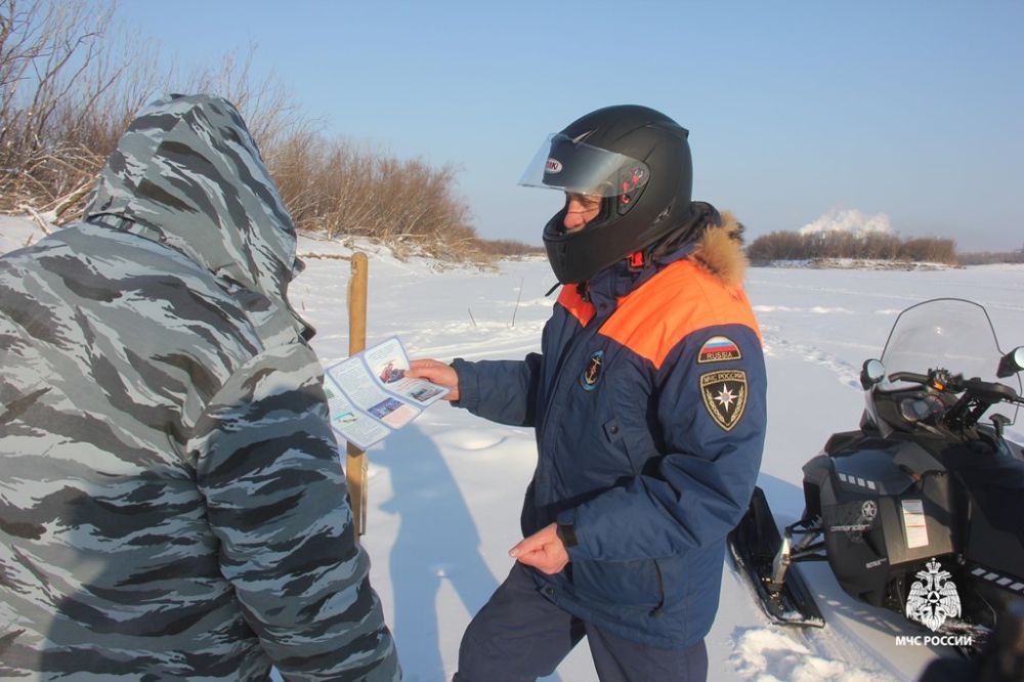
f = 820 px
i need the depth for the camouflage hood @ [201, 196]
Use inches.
The camouflage hood @ [201, 196] sits about 39.5 in away.
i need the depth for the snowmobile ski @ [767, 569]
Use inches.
The snowmobile ski @ [767, 569] sits about 98.4 in away.
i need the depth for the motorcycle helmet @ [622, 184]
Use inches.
The motorcycle helmet @ [622, 184] sits about 61.0 in away.
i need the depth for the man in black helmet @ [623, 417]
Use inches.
The man in black helmet @ [623, 417] sits about 55.7 in away.
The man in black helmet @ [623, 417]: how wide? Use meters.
Around 0.636 m, I'd say.
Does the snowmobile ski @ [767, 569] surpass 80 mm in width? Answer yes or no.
yes
